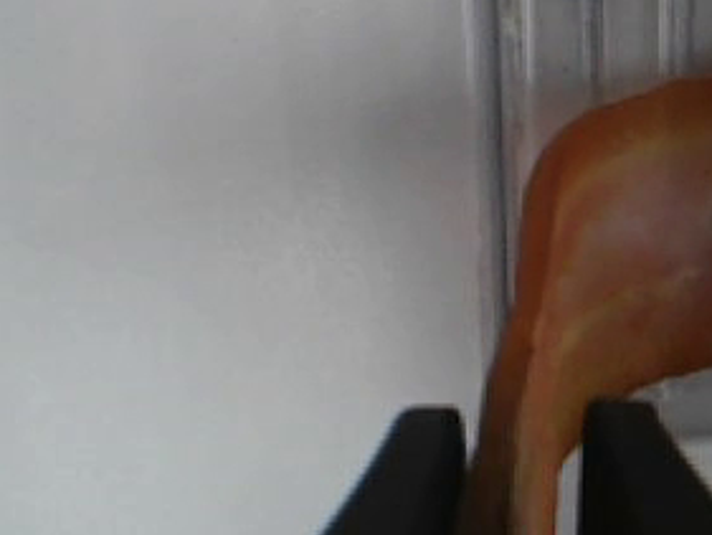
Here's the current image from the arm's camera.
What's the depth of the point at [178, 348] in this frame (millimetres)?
190
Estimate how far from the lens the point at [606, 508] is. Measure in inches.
3.9
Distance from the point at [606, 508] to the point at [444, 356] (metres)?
0.088
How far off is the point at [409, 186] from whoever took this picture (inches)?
7.1
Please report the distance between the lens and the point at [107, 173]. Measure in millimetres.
182
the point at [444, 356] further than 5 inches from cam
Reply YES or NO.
YES
